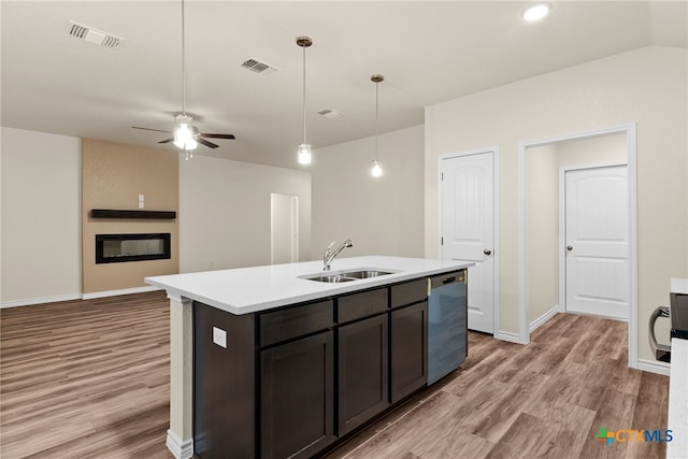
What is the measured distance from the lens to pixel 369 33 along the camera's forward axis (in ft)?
9.55

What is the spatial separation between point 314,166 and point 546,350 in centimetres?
537

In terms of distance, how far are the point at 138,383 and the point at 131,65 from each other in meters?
2.96

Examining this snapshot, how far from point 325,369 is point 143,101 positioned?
423 cm

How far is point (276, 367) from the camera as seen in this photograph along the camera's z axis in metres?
1.65

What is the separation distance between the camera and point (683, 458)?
0.54 metres

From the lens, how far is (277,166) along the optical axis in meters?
9.12

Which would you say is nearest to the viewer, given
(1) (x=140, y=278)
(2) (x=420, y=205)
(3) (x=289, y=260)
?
(2) (x=420, y=205)

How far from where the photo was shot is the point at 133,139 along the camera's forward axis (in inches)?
246

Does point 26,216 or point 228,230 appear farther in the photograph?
point 228,230

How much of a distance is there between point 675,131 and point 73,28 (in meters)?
5.03

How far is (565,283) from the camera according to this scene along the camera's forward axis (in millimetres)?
5102

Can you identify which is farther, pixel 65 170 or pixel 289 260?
pixel 289 260

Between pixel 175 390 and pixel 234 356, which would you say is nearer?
pixel 234 356

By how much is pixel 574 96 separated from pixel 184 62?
382 cm

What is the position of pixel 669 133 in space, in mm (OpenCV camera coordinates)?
(2746, -808, 2955)

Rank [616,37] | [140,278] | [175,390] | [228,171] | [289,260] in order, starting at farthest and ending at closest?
[289,260] → [228,171] → [140,278] → [616,37] → [175,390]

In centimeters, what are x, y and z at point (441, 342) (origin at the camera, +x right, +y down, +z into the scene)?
(78, 91, 282)

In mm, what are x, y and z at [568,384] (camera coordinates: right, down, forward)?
(1798, 1242, 2807)

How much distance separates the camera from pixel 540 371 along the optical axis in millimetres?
3062

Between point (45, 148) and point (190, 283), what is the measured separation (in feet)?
19.1

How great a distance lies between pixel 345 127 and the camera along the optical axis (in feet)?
18.8

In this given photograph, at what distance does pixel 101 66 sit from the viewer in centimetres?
345
